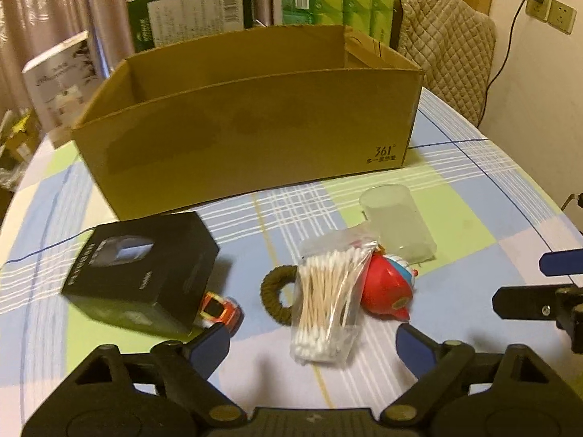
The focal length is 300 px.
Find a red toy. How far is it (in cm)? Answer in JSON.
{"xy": [386, 288], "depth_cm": 19.6}
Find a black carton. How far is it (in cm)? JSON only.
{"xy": [140, 276], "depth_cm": 17.0}
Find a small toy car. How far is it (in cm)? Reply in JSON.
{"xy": [220, 311], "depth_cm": 20.7}
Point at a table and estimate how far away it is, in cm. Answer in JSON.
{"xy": [461, 225], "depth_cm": 28.6}
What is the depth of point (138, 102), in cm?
34.0
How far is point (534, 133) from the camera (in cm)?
68.0
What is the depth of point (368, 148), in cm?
29.7
